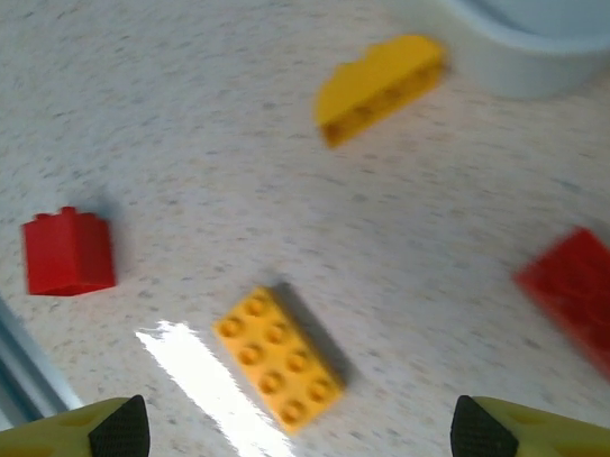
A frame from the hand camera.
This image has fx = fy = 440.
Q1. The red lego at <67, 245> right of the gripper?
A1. No.

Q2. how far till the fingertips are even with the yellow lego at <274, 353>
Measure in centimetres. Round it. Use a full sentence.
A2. The forward offset of the yellow lego at <274, 353> from the gripper's fingertips along the gripper's axis is 9 cm.

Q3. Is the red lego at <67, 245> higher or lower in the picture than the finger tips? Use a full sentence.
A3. In the picture, the red lego at <67, 245> appears higher than the finger tips.

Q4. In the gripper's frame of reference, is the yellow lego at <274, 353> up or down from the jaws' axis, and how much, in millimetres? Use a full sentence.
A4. The up/down offset of the yellow lego at <274, 353> from the tool axis, in the gripper's own frame, is 58 mm down.

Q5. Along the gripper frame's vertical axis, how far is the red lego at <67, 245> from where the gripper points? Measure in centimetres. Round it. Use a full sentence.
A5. The up/down move of the end effector in its own frame that lines it up with the red lego at <67, 245> is 2 cm down.

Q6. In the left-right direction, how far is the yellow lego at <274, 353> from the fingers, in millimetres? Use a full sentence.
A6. The lateral shift required before the jaws line up with the yellow lego at <274, 353> is 10 mm to the left.

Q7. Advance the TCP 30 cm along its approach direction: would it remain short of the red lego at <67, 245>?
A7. No.

